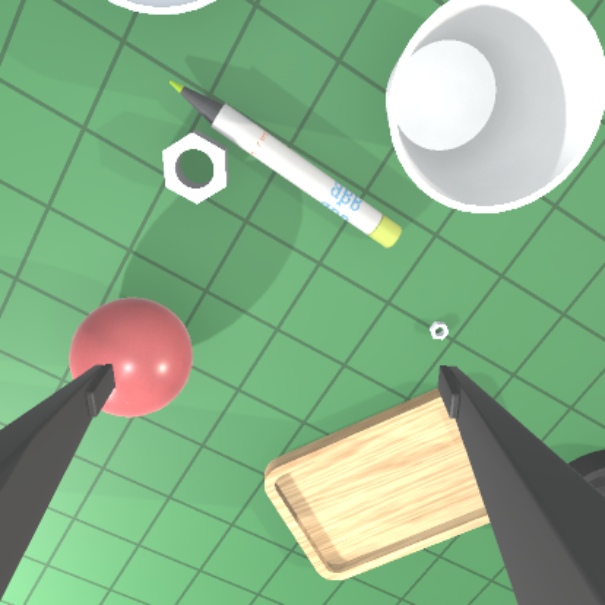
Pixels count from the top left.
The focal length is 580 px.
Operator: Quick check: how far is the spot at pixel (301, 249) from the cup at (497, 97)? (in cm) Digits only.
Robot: 13.3
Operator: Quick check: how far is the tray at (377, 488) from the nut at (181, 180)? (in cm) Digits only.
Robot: 24.6
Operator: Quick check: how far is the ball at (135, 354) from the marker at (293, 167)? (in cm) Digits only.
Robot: 12.8
